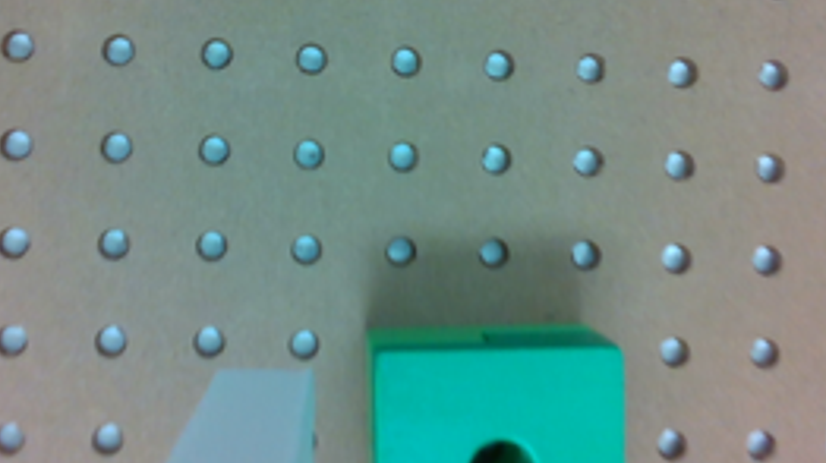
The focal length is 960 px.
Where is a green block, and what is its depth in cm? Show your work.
Pixel: (496, 426)
Edge pixels: (373, 428), (622, 428)
Apparent size = 622 - 373 = 249 px
Physical size ≈ 6.0 cm
Depth = focal length * physical size / apparent size = 960 * 6.0 / 249 = 23.1 cm
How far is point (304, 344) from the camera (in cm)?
26.2
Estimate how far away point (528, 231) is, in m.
0.264
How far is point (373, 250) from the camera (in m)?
0.261
